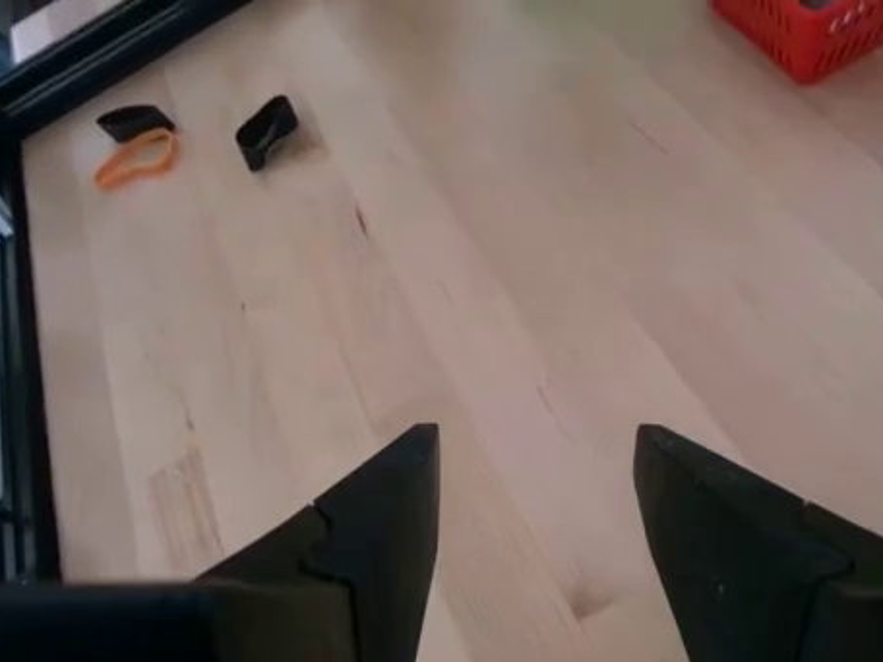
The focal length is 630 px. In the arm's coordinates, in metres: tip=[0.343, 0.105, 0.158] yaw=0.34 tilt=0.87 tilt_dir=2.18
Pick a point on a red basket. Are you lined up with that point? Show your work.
Red basket: pixel (814, 39)
Spot straight below the gripper: (639, 574)
Gap right in the picture ~ 0.112 m
Gap up in the picture ~ 0.238 m
Picture right, in the arm's axes = (cos(yaw), sin(yaw)) = (cos(0.34), sin(0.34)) = (0.943, 0.333)
Picture up, in the arm's axes = (-sin(yaw), cos(yaw)) = (-0.333, 0.943)
Move = gap right * picture right + gap up * picture up = 0.112 * (0.943, 0.333) + 0.238 * (-0.333, 0.943) = (0.026, 0.262) m
New position = tip + move = (0.343, 0.105) + (0.026, 0.262) = (0.369, 0.367) m
Distance to move = sqrt(0.026**2 + 0.262**2) = 0.263 m
Lined up (within 0.02 m)? 0.263 >= 0.02, so no
